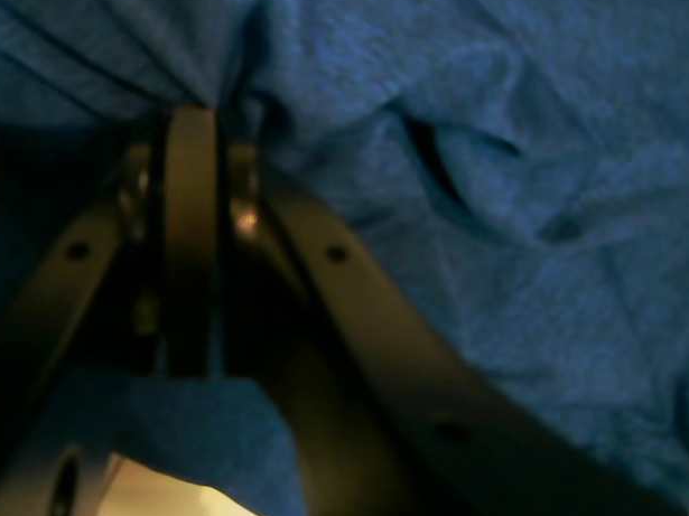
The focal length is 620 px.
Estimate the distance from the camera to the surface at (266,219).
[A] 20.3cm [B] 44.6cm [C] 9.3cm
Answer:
[C]
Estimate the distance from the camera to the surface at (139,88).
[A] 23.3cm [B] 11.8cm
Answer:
[B]
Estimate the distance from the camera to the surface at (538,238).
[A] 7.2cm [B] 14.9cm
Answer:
[B]
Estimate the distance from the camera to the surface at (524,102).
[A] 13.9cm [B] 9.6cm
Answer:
[A]
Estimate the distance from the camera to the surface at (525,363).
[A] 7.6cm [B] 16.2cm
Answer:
[B]
